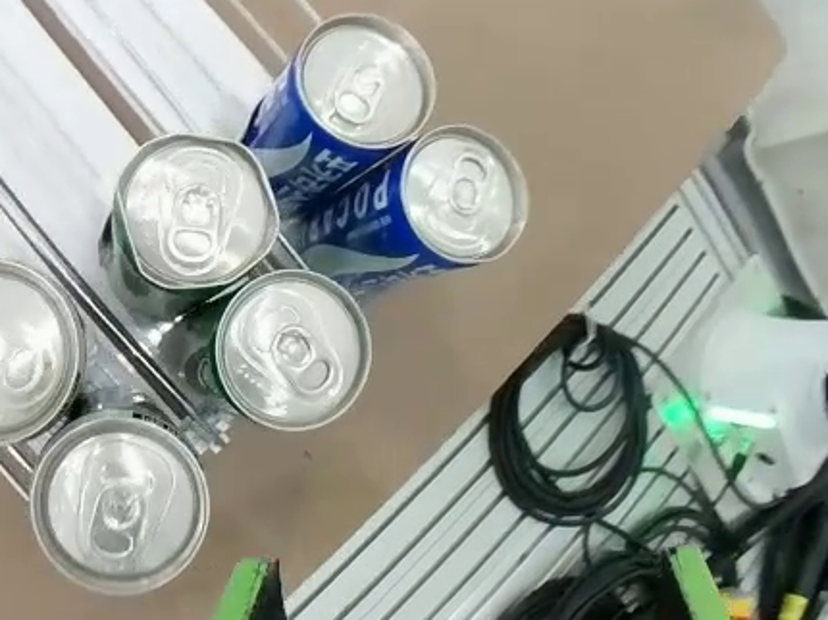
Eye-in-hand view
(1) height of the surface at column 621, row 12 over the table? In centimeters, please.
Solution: 0.0
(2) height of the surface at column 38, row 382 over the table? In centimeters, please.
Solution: 15.1
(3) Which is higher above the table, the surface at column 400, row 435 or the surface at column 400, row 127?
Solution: surface at column 400, row 127
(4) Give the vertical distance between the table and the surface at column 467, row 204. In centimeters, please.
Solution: 14.1
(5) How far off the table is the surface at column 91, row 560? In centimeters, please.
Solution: 14.8
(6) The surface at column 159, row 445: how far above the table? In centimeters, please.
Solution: 15.2
